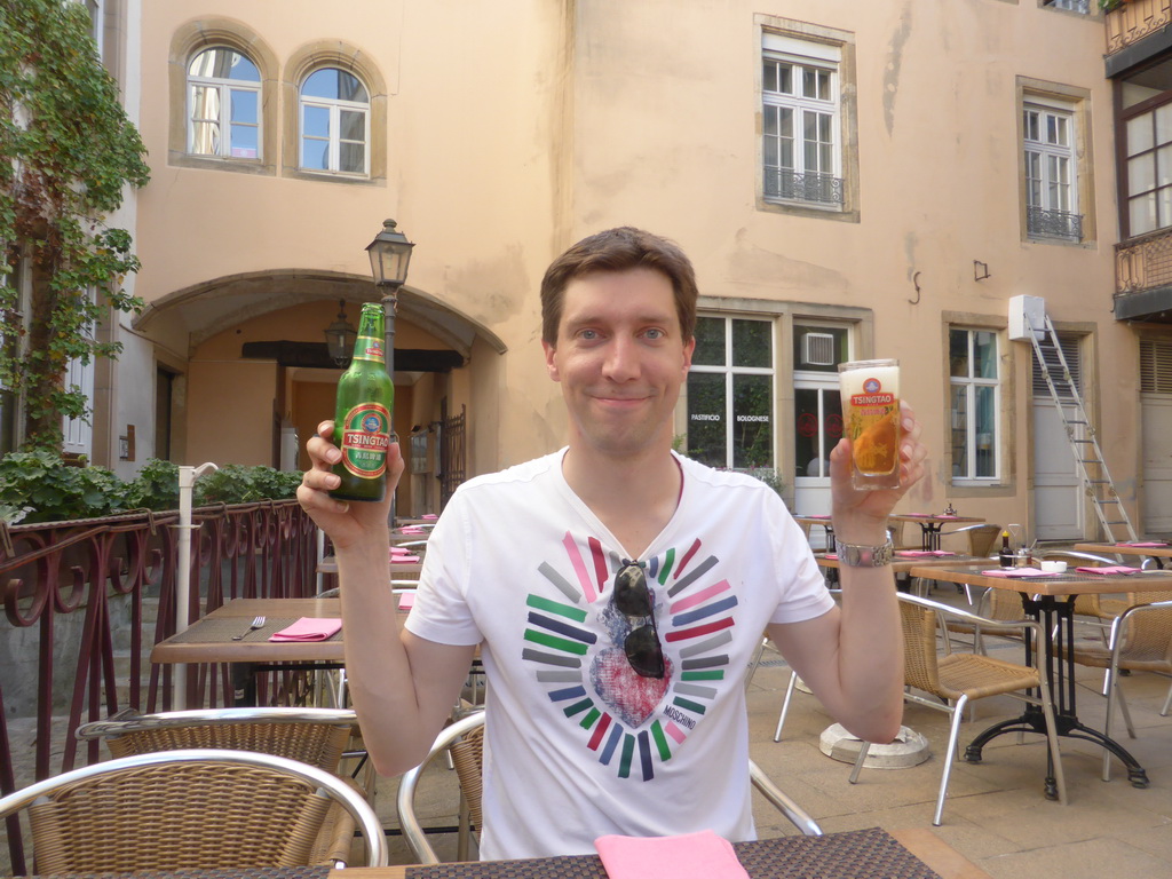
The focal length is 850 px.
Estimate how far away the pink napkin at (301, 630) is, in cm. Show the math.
Endpoints: (274, 633), (337, 632)
True size ~ 17.2 cm
Size in the image = sqrt((337 - 274)**2 + (633 - 632)**2) = 63 px
Depth = focal length * true size / size in the image = 850 * 17.2 / 63 = 232.1 cm
